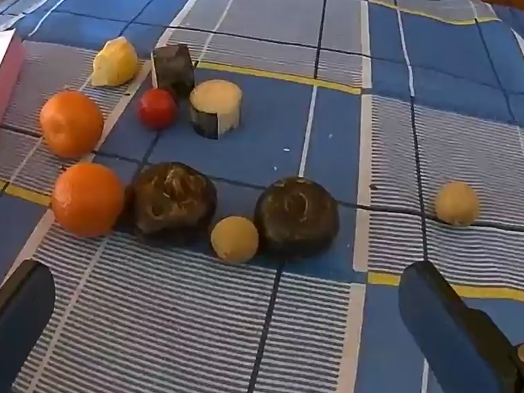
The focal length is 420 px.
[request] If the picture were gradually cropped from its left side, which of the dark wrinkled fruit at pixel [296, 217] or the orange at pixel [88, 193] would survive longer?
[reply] the dark wrinkled fruit
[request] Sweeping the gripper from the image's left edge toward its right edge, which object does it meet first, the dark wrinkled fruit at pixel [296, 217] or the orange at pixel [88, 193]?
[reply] the orange
